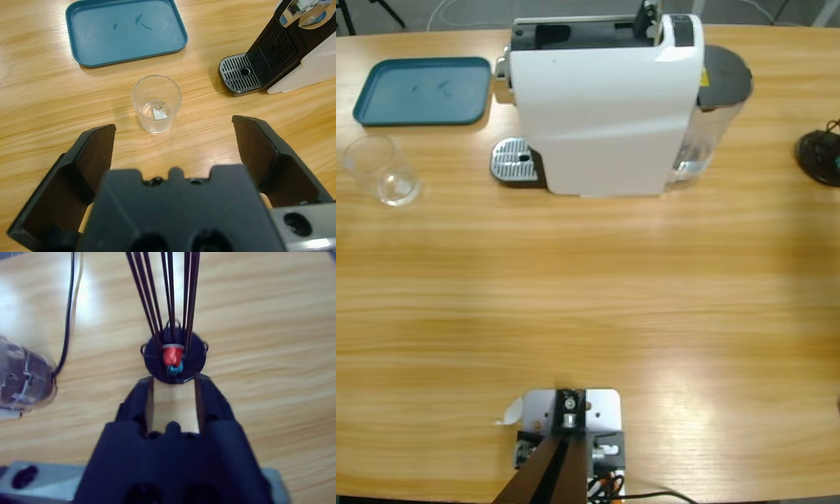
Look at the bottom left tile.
lens-to-surface at (30,315) distance (millimetres) = 321
depth to the surface at (203,367) (millimetres) = 277
depth at the capsule rack located at (173,357) (millimetres) = 209
farthest of the surface at (318,488) and the surface at (22,270) = surface at (22,270)
viewer distance to the surface at (318,374) (millimetres) = 266
depth reading for the surface at (95,441) (millimetres) = 253
the surface at (218,366) depth from viewpoint (millimetres) = 278
